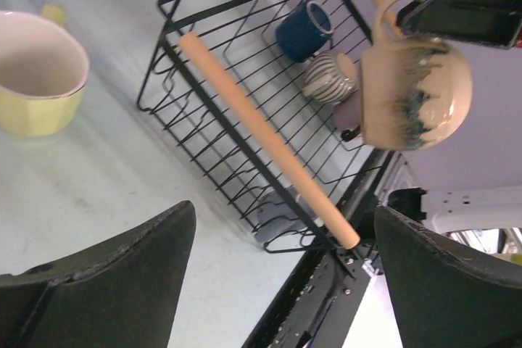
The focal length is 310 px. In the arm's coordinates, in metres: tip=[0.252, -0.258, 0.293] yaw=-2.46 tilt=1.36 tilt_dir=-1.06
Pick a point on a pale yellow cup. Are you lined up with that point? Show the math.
Pale yellow cup: at (32, 57)
Where the gripper would land if lowered vertically: (133, 271)
Gap right in the picture ≈ -0.140 m
Gap up in the picture ≈ 0.174 m
Picture right, in the arm's axes = (cos(yaw), sin(yaw)) = (cos(-2.46), sin(-2.46)) = (-0.777, -0.630)
Picture up, in the arm's axes = (-sin(yaw), cos(yaw)) = (0.630, -0.777)
Move = gap right × picture right + gap up × picture up = -0.140 × (-0.777, -0.630) + 0.174 × (0.630, -0.777) = (0.218, -0.047) m
Target = tip + move = (0.252, -0.258) + (0.218, -0.047) = (0.470, -0.305) m
Distance to move = √(0.218² + (-0.047)²) = 0.223 m
Lined up (within 0.02 m)? 0.223 ≥ 0.02, so no
